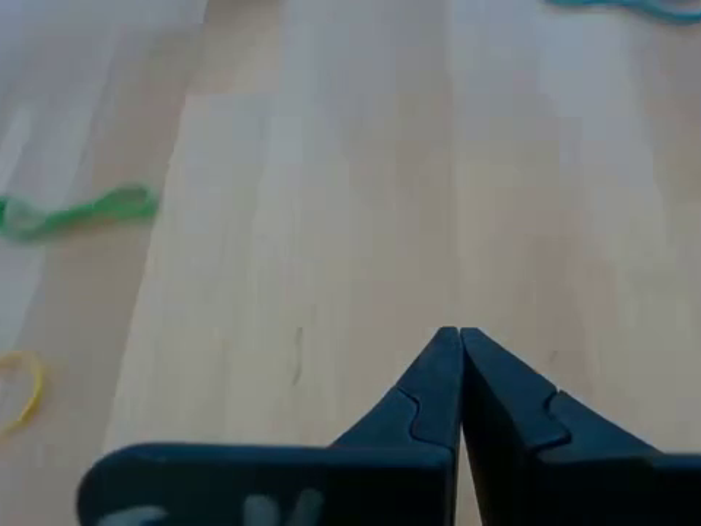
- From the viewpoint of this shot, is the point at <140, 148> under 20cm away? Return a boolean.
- false
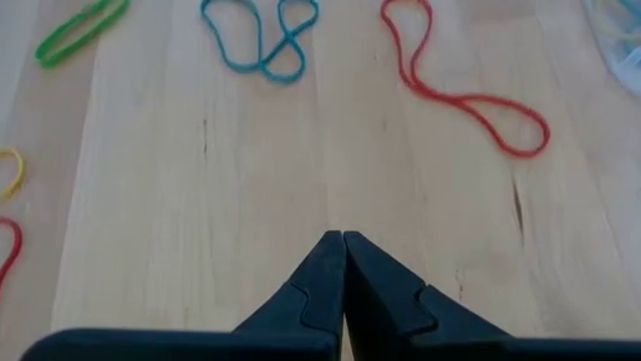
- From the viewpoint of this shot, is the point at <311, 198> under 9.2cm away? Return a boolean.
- false
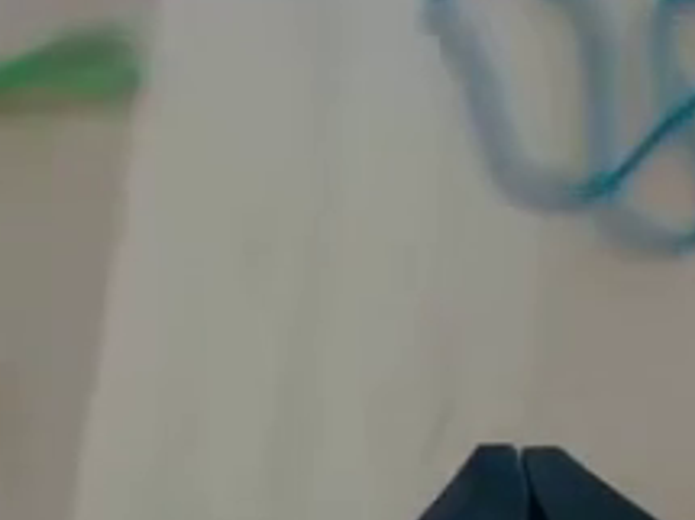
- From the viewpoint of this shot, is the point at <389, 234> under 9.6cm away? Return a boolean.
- false
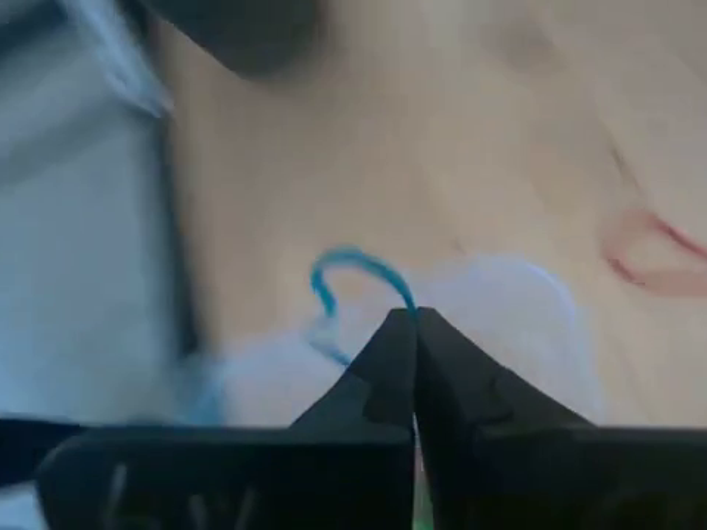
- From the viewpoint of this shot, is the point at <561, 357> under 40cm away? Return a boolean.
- true
